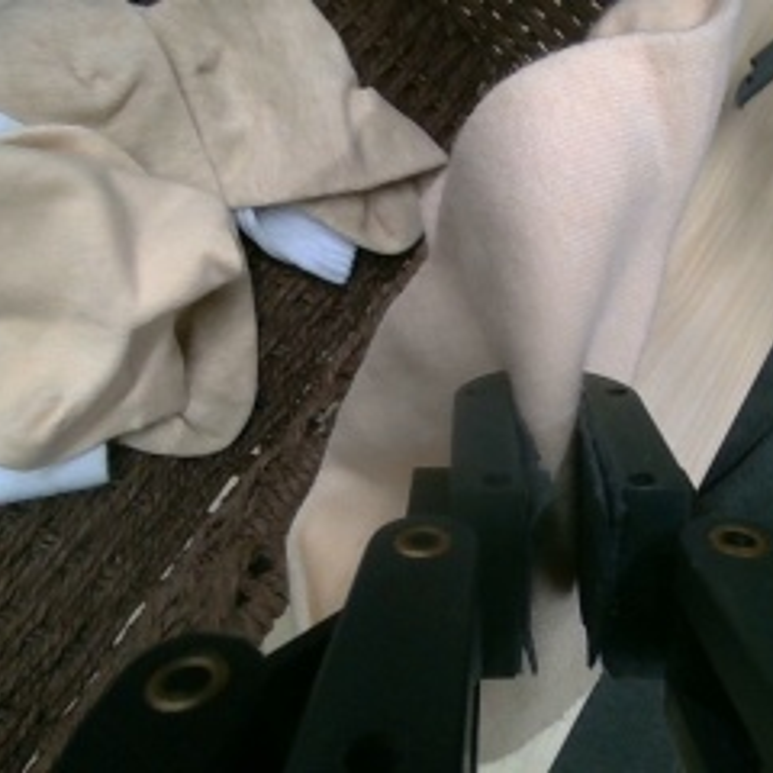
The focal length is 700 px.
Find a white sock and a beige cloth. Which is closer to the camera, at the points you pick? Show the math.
White sock: pixel (301, 243), depth ≈ 26.9 cm
Beige cloth: pixel (104, 249), depth ≈ 20.6 cm
Depths: 20.6 < 26.9
Answer: beige cloth
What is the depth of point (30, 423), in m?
0.205
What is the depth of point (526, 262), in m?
0.092
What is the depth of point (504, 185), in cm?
9.0
